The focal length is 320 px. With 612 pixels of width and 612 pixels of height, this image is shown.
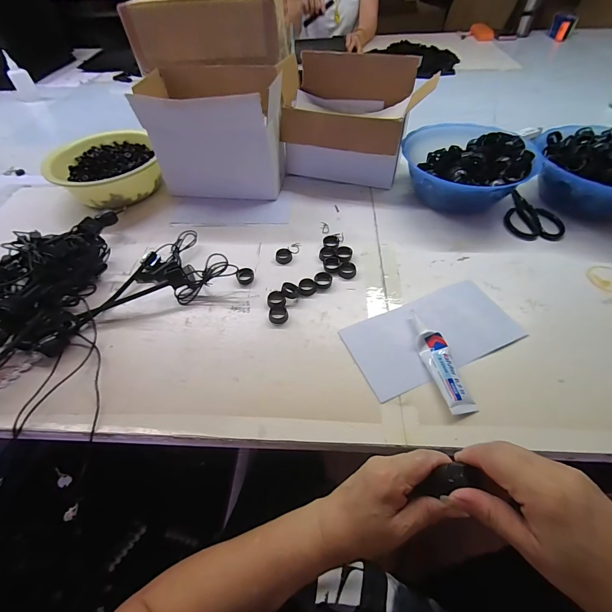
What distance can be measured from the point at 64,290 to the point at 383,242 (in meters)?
0.531

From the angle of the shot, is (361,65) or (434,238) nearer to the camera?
(434,238)

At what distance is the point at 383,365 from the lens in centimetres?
42.2

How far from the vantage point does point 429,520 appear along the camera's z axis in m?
0.254

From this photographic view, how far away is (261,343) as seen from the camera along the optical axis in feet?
1.485

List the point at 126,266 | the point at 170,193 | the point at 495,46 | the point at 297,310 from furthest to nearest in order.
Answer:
the point at 495,46
the point at 170,193
the point at 126,266
the point at 297,310

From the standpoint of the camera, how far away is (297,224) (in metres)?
0.617

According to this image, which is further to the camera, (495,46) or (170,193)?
(495,46)

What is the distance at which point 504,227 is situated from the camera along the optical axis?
1.915 ft

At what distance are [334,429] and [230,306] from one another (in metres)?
0.244

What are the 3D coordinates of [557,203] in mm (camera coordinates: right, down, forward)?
(462, -188, 585)

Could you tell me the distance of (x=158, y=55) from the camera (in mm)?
725

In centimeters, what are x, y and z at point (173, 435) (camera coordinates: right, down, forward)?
(-15.7, 15.4, 37.8)

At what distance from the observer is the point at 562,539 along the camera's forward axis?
0.620 feet

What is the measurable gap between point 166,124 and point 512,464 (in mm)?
700

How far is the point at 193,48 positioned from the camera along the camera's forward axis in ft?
2.356

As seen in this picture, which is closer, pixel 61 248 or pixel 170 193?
pixel 61 248

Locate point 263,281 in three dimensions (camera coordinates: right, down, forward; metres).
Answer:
(-0.070, -0.041, 0.527)

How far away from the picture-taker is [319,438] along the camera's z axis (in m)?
0.369

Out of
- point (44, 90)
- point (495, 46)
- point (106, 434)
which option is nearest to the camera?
point (106, 434)

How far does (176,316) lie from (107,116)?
1222 millimetres

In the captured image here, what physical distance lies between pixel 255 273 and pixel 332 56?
468mm

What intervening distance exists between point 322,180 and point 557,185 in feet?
1.459
